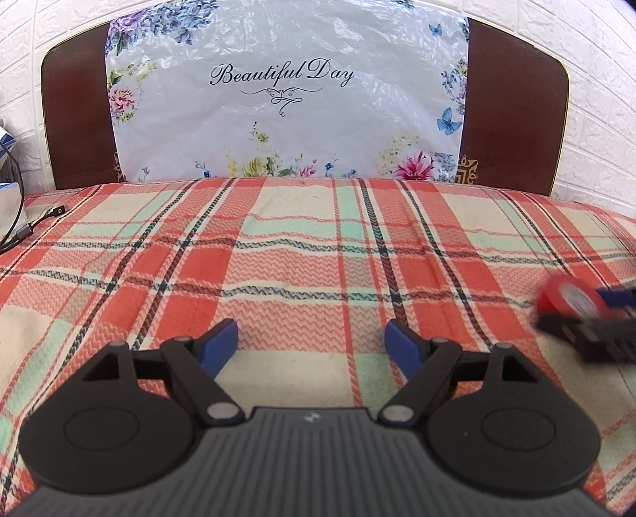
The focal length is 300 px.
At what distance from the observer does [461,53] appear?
0.270 m

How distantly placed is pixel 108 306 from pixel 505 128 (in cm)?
47.6

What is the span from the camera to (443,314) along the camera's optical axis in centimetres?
15.9

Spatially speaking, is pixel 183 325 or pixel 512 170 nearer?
pixel 183 325

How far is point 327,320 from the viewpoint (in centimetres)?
15.6

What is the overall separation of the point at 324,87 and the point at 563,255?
317mm

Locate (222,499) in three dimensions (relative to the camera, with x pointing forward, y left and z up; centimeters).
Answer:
(3.6, 1.4, -4.0)

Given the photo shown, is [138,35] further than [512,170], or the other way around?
[512,170]

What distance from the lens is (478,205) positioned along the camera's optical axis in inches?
11.34

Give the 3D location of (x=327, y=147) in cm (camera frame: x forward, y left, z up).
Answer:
(34.3, -2.2, 13.1)

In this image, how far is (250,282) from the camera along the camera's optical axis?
0.589 feet

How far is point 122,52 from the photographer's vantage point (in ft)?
0.837

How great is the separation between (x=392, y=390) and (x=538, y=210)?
1.065 ft

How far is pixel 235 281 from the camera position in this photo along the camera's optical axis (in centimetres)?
17.9

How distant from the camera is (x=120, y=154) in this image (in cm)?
33.5

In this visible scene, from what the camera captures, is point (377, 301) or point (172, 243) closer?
point (377, 301)

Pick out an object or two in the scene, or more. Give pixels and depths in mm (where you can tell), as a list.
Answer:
- black cable (28, 228)
- dark wooden headboard (512, 107): 299 mm
- white floral plastic bag (286, 100): 310 mm
- bedspread (302, 258): 201 mm

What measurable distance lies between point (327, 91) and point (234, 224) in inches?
7.71
